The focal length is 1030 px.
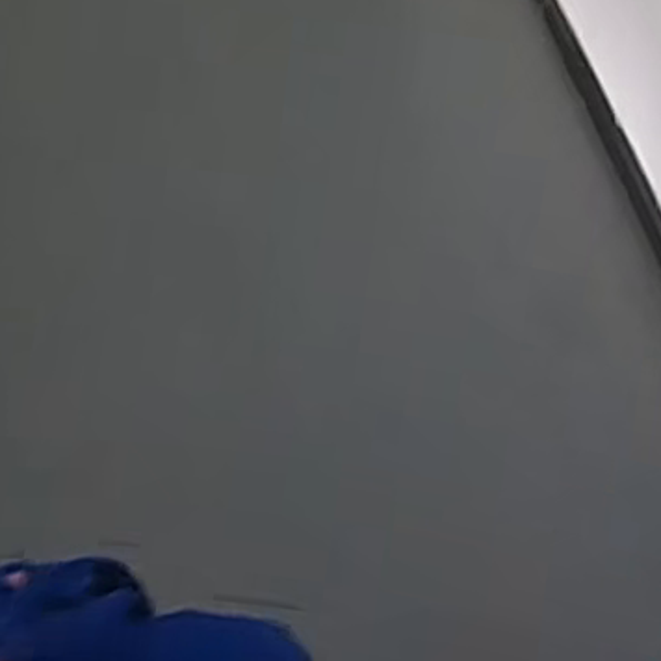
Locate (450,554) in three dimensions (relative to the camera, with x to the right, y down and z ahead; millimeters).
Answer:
(259, 476, 2302)

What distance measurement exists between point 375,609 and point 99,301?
92.0cm

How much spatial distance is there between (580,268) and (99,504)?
1.213 m

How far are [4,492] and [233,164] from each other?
0.912 m

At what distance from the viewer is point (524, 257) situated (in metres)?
2.271

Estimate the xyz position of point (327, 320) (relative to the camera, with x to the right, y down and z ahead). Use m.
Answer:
(-0.006, -0.026, 2.414)

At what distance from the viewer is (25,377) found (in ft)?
7.796

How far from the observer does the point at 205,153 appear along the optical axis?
233.4cm

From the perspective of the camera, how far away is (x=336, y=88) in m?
2.362

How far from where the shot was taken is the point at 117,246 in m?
2.347

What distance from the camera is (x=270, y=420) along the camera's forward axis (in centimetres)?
244.8

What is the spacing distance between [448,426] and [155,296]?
2.398 ft

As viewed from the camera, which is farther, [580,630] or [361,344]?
[361,344]

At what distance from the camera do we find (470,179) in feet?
7.620

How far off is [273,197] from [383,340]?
41.7 cm

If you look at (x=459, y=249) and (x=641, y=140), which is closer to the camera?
(x=641, y=140)

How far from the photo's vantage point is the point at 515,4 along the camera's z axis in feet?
7.358

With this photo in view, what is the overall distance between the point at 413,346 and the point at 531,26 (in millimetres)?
769

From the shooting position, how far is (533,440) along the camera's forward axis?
2.253 m

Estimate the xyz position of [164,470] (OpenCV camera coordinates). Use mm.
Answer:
(-386, 320, 2458)
